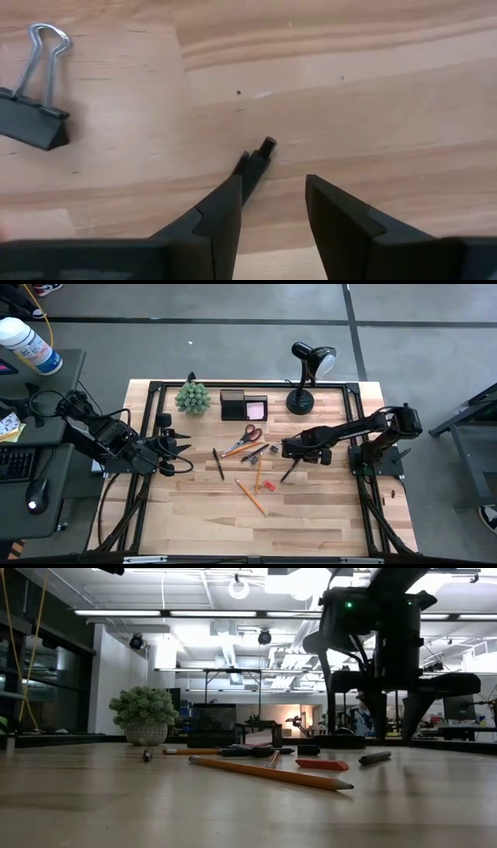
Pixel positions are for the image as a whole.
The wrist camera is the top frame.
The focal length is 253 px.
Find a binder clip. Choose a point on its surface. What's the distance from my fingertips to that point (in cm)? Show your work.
Where the fingertips would meet: pixel (277, 183), depth: about 10.9 cm
Binder clip: pixel (33, 117), depth: about 11.7 cm
Ahead = object depth - fingertip depth = 11.7 - 10.9 = 0.8 cm
Right of the fingertips: about -11.4 cm
Down from the fingertips: about -3.0 cm
Distance = sqrt(ahead^2 + right^2 + down^2) = sqrt(0.8^2 + (-11.4)^2 + (-3.0)^2) = 11.8 cm
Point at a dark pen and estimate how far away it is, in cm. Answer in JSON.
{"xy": [254, 161], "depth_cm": 12.4}
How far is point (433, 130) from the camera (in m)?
0.122
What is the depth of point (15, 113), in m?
0.116
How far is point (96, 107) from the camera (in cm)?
12.5
